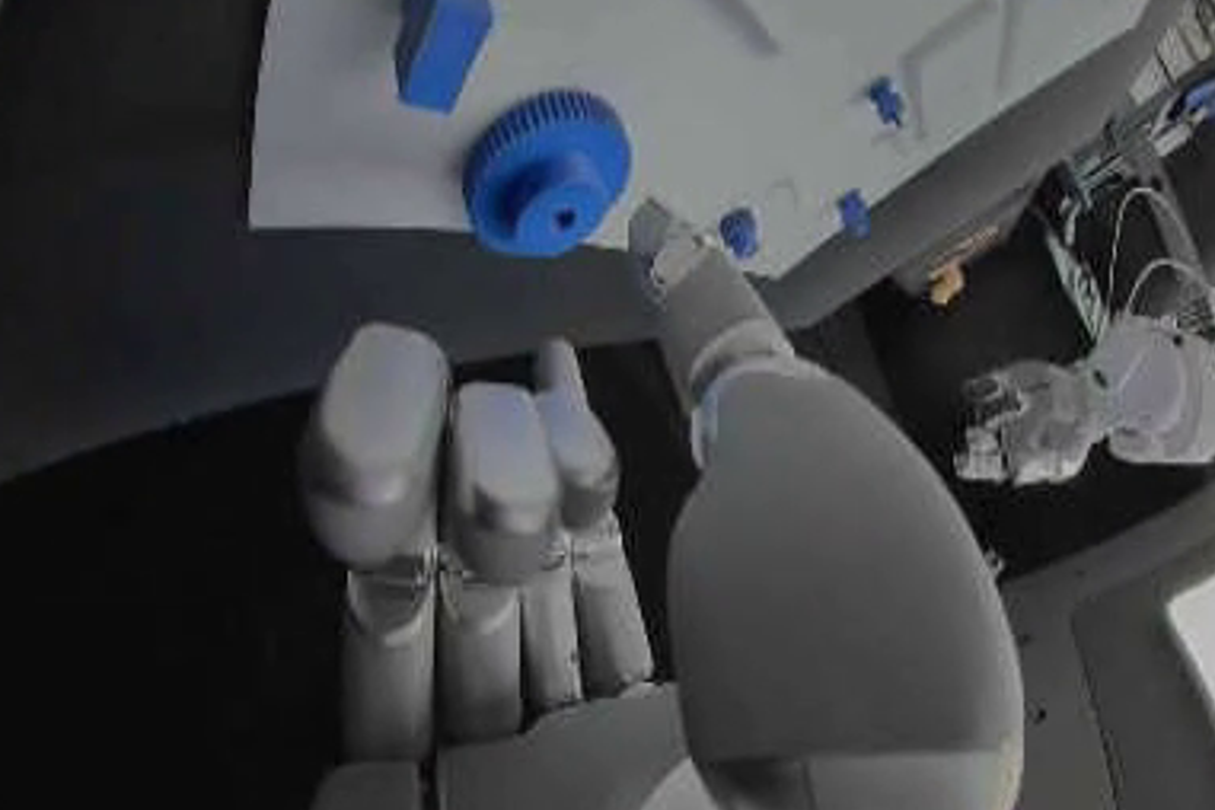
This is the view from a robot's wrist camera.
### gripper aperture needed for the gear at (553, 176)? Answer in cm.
~5.7 centimetres

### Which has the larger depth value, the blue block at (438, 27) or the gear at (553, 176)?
the gear

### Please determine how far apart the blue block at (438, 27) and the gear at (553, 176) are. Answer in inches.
~2.5 inches

